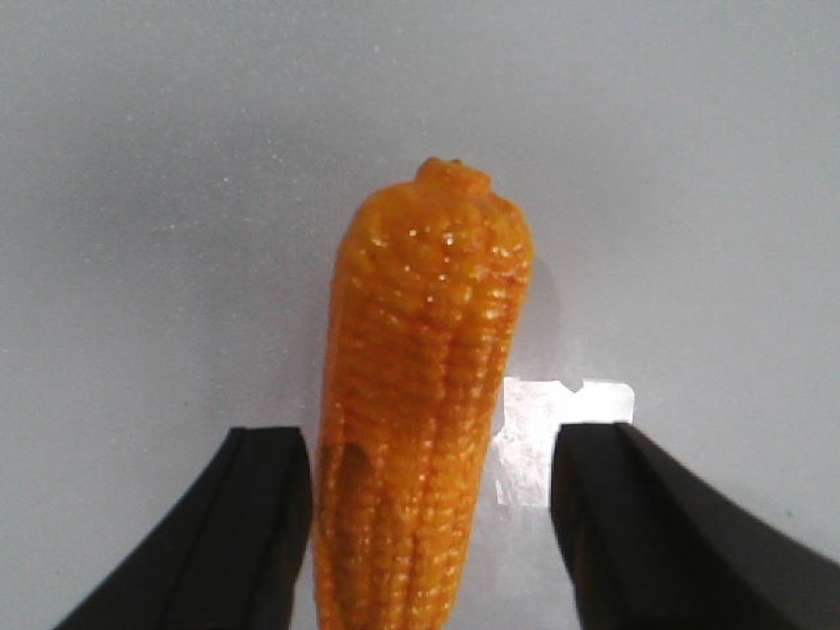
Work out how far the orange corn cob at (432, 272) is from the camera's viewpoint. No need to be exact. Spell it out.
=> thirteen centimetres
